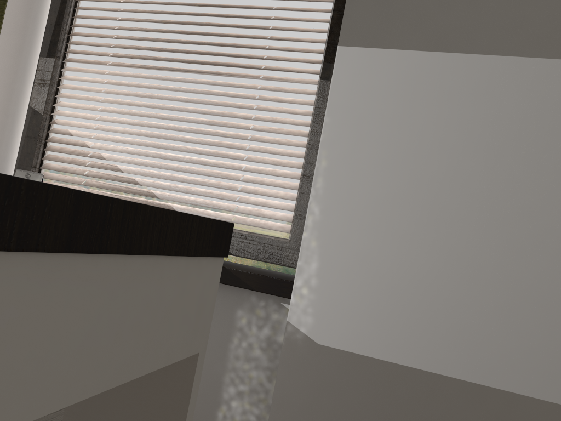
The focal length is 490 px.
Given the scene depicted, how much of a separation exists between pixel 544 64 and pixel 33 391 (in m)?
1.19

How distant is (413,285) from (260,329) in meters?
0.45

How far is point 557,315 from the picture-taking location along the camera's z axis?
3.50ft

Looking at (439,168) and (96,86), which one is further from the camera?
(96,86)

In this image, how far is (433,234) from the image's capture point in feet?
3.78

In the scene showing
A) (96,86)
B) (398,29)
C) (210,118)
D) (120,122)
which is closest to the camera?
(398,29)

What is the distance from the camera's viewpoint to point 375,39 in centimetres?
124

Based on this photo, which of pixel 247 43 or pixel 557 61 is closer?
pixel 557 61

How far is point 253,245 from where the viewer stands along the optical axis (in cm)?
155

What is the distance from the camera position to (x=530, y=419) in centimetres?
106

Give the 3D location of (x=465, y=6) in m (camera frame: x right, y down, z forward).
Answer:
(0.45, -0.50, 1.19)

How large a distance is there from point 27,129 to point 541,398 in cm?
186

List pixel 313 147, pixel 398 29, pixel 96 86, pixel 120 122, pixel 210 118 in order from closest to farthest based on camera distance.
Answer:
1. pixel 398 29
2. pixel 313 147
3. pixel 120 122
4. pixel 96 86
5. pixel 210 118

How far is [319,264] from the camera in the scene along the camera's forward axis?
1.22 meters

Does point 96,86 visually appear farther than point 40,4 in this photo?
Yes

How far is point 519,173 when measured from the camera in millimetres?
1116

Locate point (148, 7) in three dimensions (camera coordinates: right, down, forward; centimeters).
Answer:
(-279, -428, 1024)

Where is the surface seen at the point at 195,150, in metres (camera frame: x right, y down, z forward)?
(-0.30, -0.21, 1.69)

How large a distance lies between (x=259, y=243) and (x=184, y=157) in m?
0.43

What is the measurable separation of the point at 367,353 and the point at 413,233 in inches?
12.1

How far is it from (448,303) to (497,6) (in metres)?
0.72

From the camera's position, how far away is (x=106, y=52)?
1.85 metres

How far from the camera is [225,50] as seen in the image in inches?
445
